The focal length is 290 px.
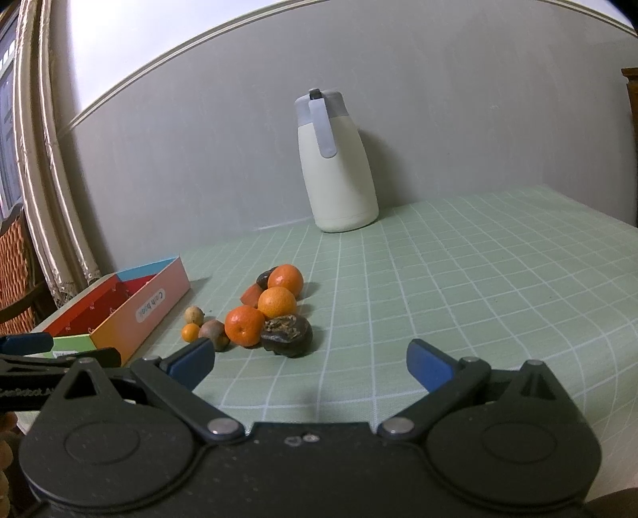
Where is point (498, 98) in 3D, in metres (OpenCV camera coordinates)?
(0.432, -0.403, 0.504)

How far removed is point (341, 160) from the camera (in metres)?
0.50

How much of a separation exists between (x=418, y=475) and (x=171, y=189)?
82.5cm

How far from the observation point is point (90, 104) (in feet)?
2.08

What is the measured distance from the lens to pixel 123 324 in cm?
30.8

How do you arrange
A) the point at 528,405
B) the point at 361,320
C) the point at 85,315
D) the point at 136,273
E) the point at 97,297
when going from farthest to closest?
the point at 136,273
the point at 97,297
the point at 85,315
the point at 361,320
the point at 528,405

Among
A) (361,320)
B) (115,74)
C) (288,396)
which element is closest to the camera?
(288,396)

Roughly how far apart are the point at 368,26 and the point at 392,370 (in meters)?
0.69

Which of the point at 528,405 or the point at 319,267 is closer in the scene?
the point at 528,405

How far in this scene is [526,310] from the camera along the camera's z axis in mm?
212

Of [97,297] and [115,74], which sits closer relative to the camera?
[97,297]

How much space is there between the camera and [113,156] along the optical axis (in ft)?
2.29

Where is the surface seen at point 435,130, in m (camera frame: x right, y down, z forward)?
(0.272, -0.312, 0.568)

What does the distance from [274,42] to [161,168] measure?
1.436 ft

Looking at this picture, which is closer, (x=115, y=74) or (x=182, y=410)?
(x=182, y=410)

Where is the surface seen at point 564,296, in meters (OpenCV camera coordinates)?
(0.237, 0.024, 0.204)

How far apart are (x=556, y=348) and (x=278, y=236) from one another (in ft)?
1.84

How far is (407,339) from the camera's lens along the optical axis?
0.23 m

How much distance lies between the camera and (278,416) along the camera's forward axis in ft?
0.60

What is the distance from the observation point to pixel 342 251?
1.523ft

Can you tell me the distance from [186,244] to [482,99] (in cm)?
84.7

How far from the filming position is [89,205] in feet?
2.54

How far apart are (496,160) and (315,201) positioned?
44.5cm
